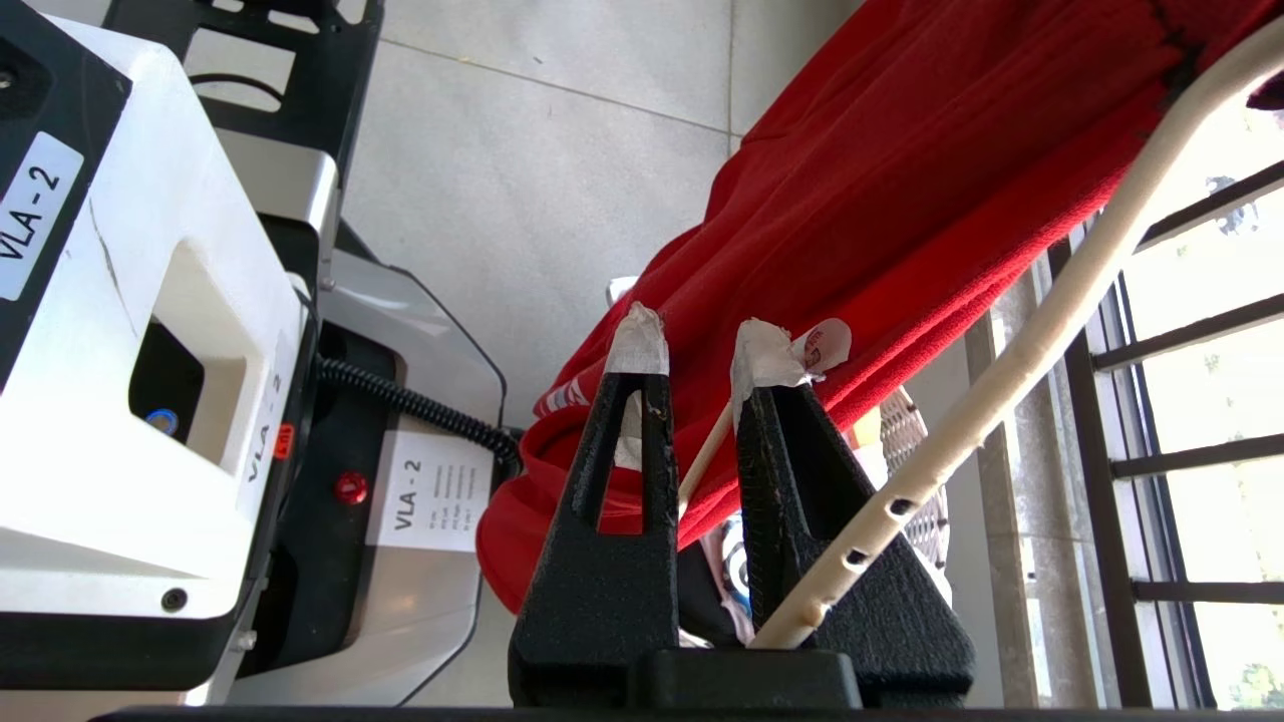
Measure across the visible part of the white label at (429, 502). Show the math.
Real size: about 10.2 cm
Opposite edges: (422, 548), (441, 435)
Apparent size = sqrt((441 - 422)^2 + (548 - 435)^2) = 115 px
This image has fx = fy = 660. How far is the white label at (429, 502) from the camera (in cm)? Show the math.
Depth = focal length * real size / apparent size = 660 * 10.2 / 115 = 58.5 cm
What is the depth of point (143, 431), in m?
0.22
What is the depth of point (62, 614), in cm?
31.9
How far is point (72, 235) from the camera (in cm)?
16.3
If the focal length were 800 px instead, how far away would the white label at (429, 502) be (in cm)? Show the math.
Depth = focal length * real size / apparent size = 800 * 10.2 / 115 = 71.0 cm
